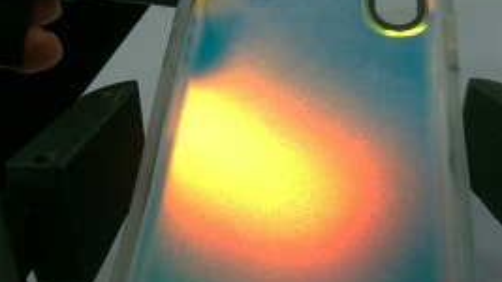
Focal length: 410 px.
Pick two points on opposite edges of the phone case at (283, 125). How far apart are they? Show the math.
Actual size ~ 6.5 cm
Opposite edges: (151, 125), (459, 125)
Size in pixels = 459 - 151 = 308 px
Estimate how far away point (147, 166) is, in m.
0.09
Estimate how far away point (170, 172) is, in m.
0.08
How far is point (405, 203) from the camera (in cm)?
7.8
